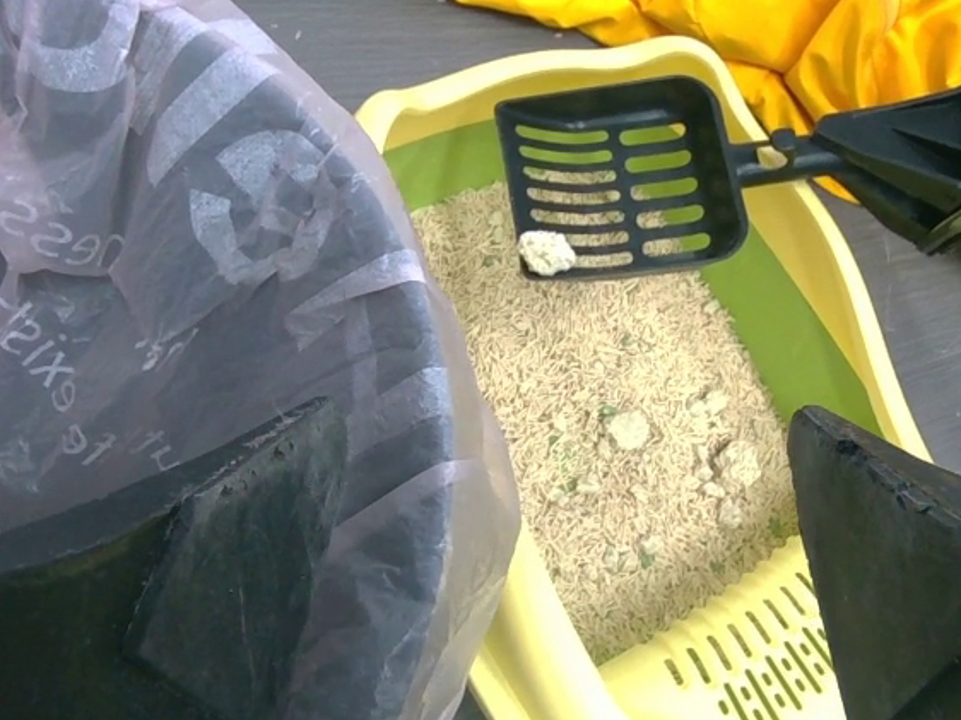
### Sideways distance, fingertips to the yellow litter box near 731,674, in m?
right: 0.069 m

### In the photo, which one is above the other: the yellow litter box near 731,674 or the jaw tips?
the jaw tips

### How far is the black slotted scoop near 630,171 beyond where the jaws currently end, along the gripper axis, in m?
0.221 m

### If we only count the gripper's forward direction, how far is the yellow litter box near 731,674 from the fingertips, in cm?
0.8 cm

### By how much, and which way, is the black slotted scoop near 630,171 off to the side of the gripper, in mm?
right: 29 mm

